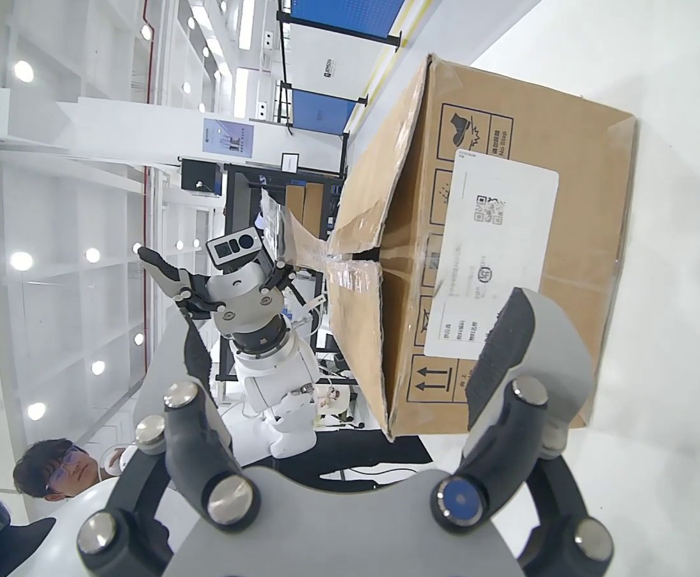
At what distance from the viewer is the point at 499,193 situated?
0.194 metres

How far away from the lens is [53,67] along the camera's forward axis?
3419 millimetres

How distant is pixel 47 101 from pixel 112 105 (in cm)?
70.8

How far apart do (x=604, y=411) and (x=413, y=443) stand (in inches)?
36.76

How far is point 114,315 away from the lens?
15.214ft

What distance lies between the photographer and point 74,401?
393.8cm

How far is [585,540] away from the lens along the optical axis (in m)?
0.061

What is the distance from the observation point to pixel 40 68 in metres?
3.301

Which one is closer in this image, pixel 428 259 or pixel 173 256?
pixel 428 259

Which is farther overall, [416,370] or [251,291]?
[251,291]

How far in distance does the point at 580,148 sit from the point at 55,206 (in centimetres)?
539.0

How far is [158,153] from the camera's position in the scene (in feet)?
12.345

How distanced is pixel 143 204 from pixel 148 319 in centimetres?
191.3

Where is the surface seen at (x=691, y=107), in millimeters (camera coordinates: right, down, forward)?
(204, -108, 158)

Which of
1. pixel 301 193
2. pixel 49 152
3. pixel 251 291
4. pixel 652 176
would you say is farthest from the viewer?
pixel 49 152

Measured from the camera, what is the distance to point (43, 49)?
316.6 centimetres

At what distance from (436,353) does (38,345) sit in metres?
4.939

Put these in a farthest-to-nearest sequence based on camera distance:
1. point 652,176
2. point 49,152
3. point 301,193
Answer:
point 49,152 → point 301,193 → point 652,176

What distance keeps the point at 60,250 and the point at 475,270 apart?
17.425 feet

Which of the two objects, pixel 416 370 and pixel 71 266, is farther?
pixel 71 266

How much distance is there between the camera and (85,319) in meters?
4.158

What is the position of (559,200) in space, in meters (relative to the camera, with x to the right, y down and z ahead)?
(0.141, -0.058, 0.200)

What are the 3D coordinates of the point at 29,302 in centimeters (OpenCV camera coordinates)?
(-357.8, 16.9, 342.2)
